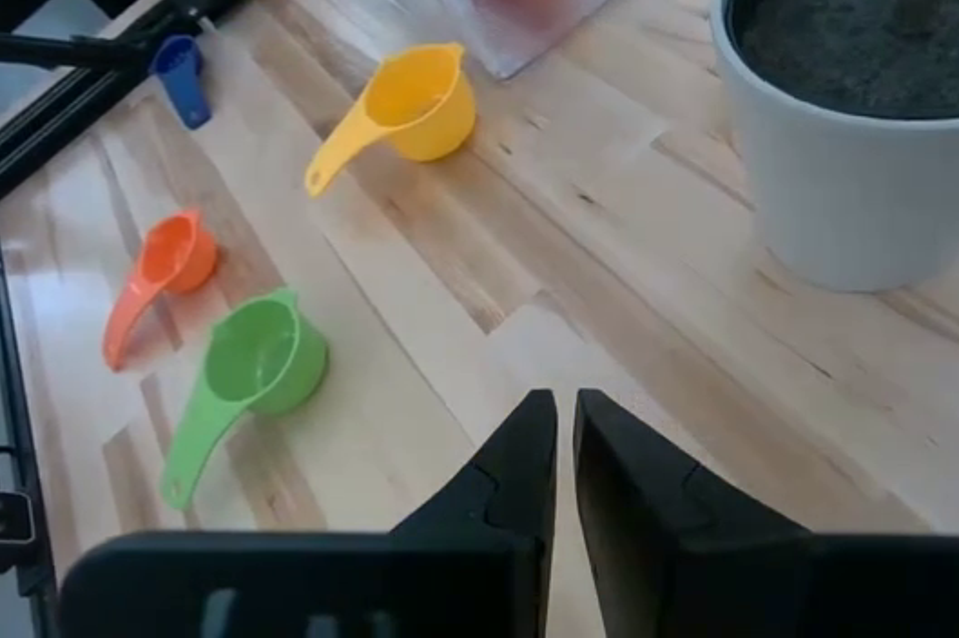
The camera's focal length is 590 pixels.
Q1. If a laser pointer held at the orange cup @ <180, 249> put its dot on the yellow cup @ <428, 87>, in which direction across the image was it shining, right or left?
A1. right

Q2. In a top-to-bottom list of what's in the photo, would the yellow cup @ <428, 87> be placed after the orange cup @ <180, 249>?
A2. no

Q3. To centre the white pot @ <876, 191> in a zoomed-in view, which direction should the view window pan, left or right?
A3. right

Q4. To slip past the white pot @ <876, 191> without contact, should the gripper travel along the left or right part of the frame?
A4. left

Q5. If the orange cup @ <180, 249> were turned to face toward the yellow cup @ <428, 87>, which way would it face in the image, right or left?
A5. right

